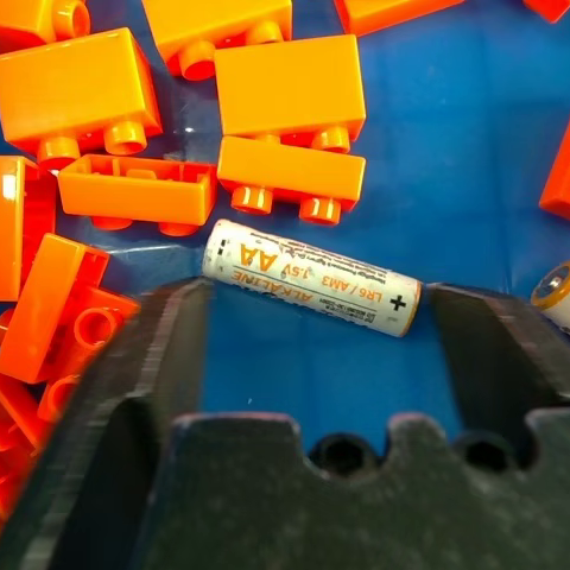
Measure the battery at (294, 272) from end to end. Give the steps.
True span ~ 4.5 cm
Edge pixels: (207, 244), (415, 311)
Span in the image = sqrt((415 - 207)**2 + (311 - 244)**2) = 219 px
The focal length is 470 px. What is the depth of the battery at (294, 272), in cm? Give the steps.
Distance = focal length * true span / span in the image = 470 * 4.5 / 219 = 9.7 cm
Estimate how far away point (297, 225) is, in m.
0.109
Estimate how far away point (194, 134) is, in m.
0.109
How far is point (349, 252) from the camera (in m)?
0.108
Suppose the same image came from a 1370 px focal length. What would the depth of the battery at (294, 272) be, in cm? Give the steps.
Distance = focal length * true span / span in the image = 1370 * 4.5 / 219 = 28.2 cm
